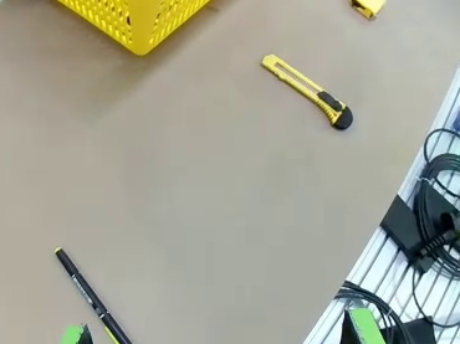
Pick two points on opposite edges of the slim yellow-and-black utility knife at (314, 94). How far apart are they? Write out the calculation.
True size ≈ 14.4 cm
Edges: (269, 54), (350, 125)
Size in pixels = √((350 − 269)² + (125 − 54)²) = 108 px
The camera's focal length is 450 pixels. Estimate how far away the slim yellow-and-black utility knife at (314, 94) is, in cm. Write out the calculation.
Distance from the camera = focal length × true size ÷ size in pixels = 450 × 14.4 ÷ 108 = 60.0 cm
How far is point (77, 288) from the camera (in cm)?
46.0
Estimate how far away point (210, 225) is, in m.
0.501
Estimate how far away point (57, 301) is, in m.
0.452
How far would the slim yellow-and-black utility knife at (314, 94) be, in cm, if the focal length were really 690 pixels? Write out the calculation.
Distance from the camera = focal length × true size ÷ size in pixels = 690 × 14.4 ÷ 108 = 92.0 cm
